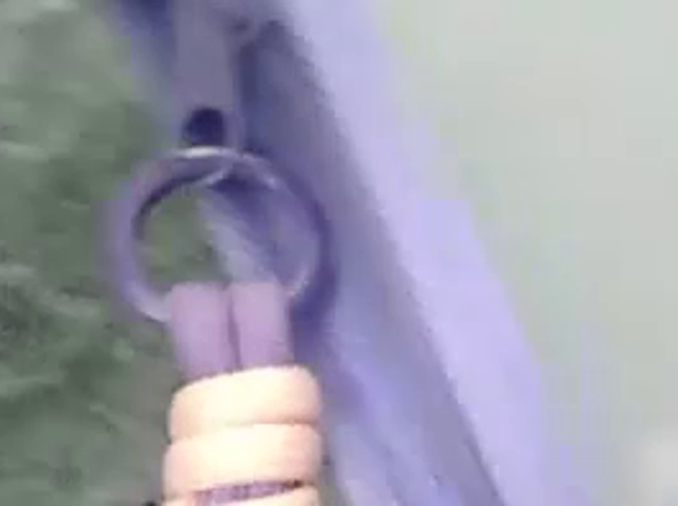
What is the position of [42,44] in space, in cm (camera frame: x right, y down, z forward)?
(-6.1, -4.3, 24.2)

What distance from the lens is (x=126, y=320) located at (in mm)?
231

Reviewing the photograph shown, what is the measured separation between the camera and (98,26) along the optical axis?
0.246 m

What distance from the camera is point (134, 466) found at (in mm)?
224

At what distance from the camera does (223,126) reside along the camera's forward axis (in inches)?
6.35

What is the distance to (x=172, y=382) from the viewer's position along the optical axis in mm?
230

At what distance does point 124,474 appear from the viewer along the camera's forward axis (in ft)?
0.733

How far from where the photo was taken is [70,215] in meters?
0.235

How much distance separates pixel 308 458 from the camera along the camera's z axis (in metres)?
0.125

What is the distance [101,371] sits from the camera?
0.747 ft
